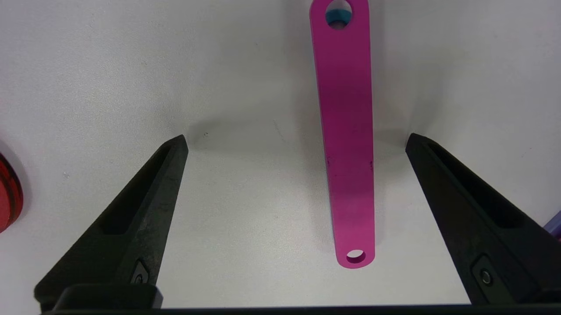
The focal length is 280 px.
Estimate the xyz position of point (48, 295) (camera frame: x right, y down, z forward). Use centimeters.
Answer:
(-4.9, 3.0, 6.0)

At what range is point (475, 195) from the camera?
86 millimetres

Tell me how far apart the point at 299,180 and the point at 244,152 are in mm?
30

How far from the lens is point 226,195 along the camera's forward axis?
140mm

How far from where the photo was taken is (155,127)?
12.5cm

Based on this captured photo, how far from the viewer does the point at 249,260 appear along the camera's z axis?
0.16 metres

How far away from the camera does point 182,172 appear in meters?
0.12

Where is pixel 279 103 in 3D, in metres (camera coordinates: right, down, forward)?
(0.001, -0.022, 0.119)

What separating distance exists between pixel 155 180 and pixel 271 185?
0.195 ft

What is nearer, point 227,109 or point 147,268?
point 147,268

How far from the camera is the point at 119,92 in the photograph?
0.12 m

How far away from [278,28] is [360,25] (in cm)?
3.0

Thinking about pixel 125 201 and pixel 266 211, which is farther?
pixel 266 211

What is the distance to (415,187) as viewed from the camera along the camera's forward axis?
0.448 feet

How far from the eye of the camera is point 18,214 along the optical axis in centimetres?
14.5

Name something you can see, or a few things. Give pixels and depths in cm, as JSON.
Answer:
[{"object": "strip", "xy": [349, 131], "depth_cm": 11.4}]

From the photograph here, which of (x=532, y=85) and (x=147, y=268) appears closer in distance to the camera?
(x=147, y=268)

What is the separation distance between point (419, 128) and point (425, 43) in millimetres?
35
